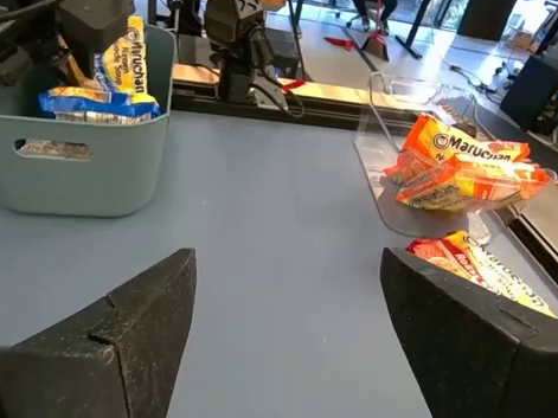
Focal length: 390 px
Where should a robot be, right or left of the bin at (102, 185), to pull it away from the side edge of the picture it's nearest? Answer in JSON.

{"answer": "right"}

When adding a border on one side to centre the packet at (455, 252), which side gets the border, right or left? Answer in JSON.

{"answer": "right"}

